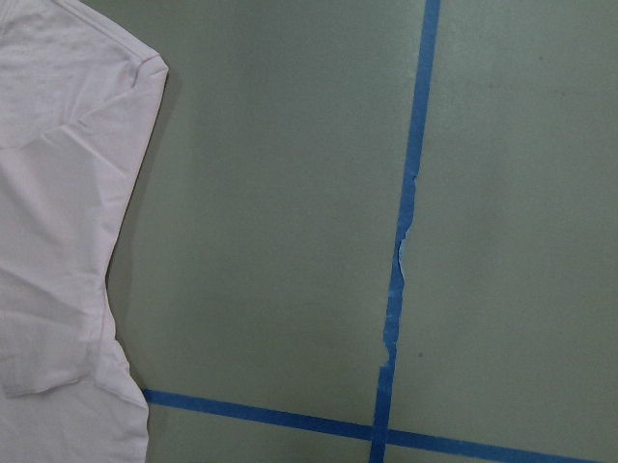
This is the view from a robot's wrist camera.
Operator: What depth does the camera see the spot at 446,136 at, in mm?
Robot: It's 304 millimeters away.
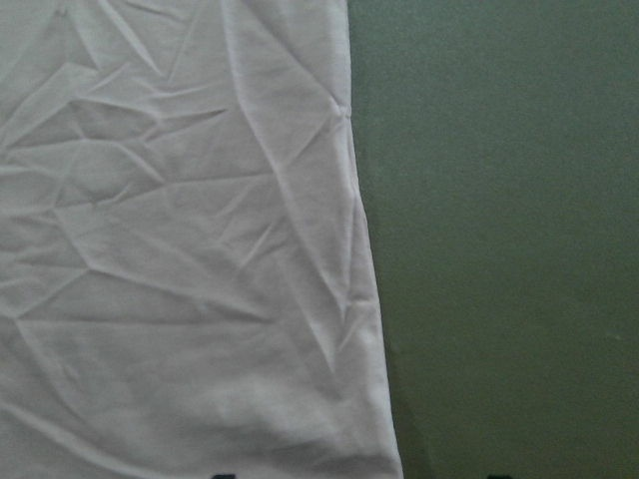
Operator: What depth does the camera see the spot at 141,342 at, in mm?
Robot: It's 165 millimeters away.
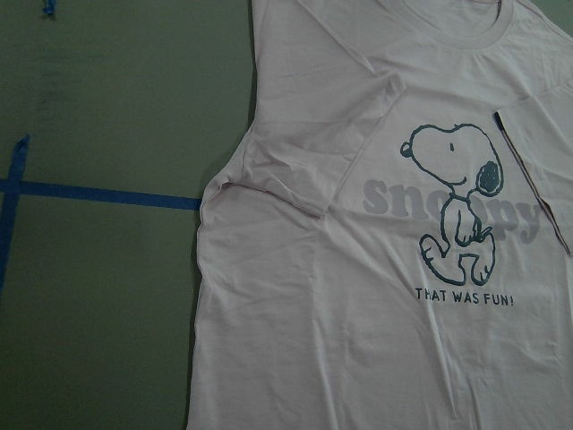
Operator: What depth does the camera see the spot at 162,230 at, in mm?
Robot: It's 332 millimeters away.
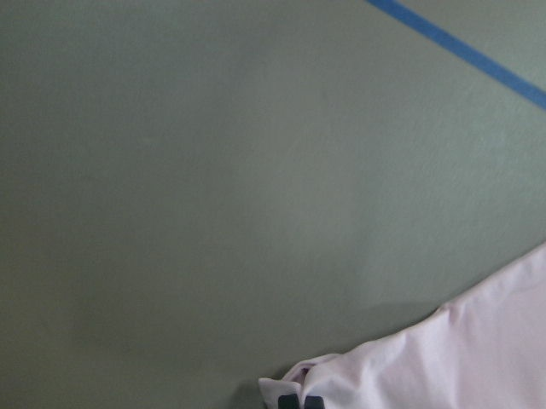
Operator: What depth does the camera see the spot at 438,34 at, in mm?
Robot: It's 208 millimeters away.
